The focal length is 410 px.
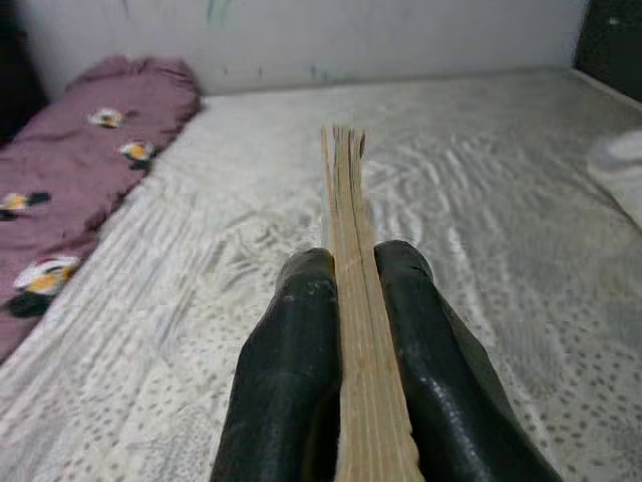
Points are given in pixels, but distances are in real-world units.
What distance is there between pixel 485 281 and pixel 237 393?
1.863 ft

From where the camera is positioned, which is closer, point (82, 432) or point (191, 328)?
point (82, 432)

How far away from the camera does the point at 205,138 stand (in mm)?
1126

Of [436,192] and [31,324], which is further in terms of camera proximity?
[436,192]

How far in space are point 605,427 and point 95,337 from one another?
1.999 ft

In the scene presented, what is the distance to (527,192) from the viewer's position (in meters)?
0.755

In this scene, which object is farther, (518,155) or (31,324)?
(518,155)

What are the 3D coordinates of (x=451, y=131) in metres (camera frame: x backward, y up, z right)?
(-1.009, 0.272, 0.323)

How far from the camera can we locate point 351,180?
4.75 inches

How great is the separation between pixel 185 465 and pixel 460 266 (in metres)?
0.436

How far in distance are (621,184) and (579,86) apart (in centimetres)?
70.3

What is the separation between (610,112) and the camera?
1.007 metres

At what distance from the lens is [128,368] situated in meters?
0.513

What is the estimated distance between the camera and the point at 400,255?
0.282ft

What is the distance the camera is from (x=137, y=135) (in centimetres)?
109.6

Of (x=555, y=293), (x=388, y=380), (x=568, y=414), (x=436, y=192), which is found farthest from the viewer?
(x=436, y=192)

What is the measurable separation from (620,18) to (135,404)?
141.4 cm

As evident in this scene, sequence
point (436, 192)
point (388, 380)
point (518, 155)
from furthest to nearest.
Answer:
1. point (518, 155)
2. point (436, 192)
3. point (388, 380)

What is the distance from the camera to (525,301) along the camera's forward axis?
53.8 centimetres

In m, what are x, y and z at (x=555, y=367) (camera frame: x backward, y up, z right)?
(-0.454, -0.141, 0.261)

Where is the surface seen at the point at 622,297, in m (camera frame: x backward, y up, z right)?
(-0.531, -0.074, 0.393)

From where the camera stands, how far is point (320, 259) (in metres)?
0.085

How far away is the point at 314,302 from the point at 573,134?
1072 millimetres
